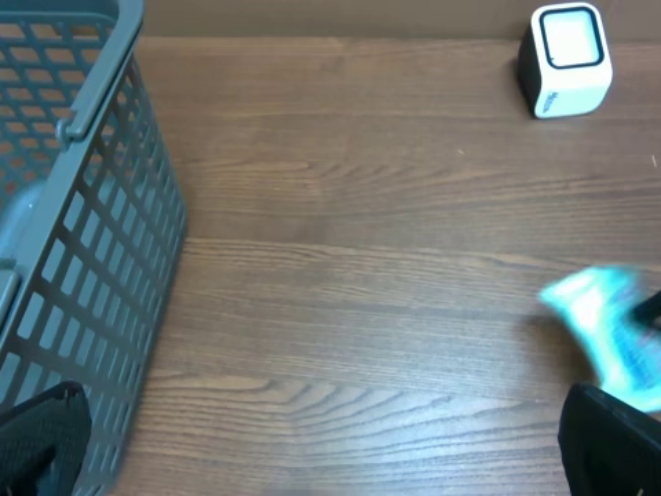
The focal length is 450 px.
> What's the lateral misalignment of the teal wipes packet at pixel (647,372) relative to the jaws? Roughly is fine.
I'd say 279 millimeters to the right.
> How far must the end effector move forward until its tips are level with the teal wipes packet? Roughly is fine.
About 219 millimeters.
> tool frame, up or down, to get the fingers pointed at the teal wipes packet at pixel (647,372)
You'd move down.
